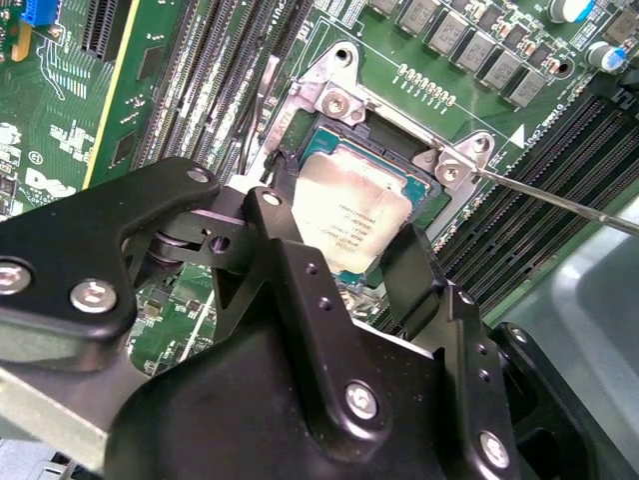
Q1. Which one is closer to the lens, the surface at x=274, y=389 or the surface at x=81, y=46, in this image?
[1] the surface at x=81, y=46
[2] the surface at x=274, y=389
A1. 2

Q2. What depth would a depth sensor at the camera report for the surface at x=499, y=84?
[1] 196 mm
[2] 122 mm
[3] 315 mm
A2. 2

Q3. Measure the straight-line distance from the surface at x=81, y=46 to the surface at x=308, y=49.
[1] 68 mm
[2] 125 mm
A3. 1

